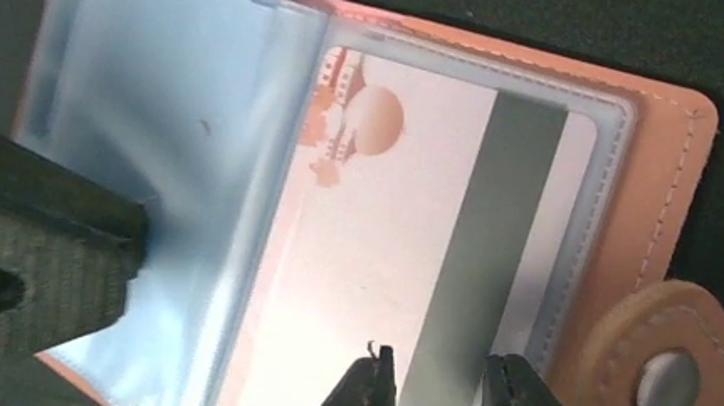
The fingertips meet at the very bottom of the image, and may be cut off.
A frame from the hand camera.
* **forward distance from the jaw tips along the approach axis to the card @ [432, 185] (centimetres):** 3.2
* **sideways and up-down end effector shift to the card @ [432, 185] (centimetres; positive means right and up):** -0.1, 1.7
